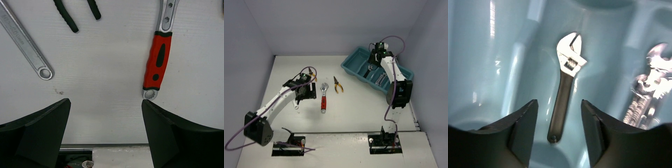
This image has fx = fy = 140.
How far the fingers are from the black-handled adjustable wrench seen at (565, 87)? -> The black-handled adjustable wrench seen at (565, 87) is 7.2 centimetres away.
